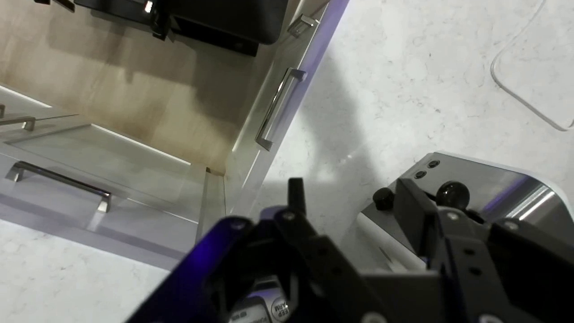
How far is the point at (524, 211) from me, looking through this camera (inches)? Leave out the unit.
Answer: 11.9
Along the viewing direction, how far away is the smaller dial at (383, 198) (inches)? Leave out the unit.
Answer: 15.7
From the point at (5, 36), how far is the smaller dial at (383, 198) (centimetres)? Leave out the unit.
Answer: 140.2
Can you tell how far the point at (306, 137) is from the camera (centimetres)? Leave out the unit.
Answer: 42.8
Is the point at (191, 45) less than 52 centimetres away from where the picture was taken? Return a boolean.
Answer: False
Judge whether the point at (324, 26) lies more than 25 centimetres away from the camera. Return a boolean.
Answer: True
